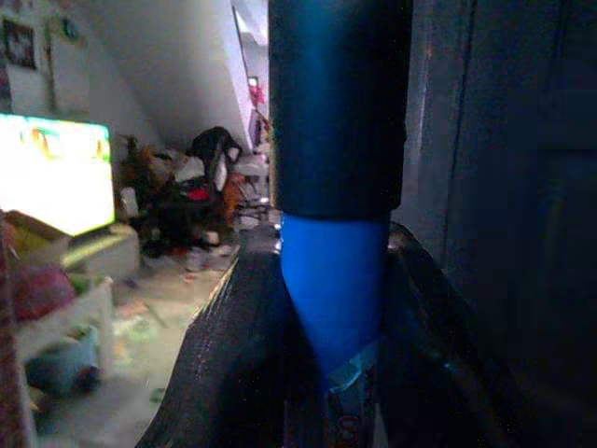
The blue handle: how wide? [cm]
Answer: 1.6 cm
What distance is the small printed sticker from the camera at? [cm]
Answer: 7.3 cm
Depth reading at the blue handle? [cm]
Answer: 6.6 cm
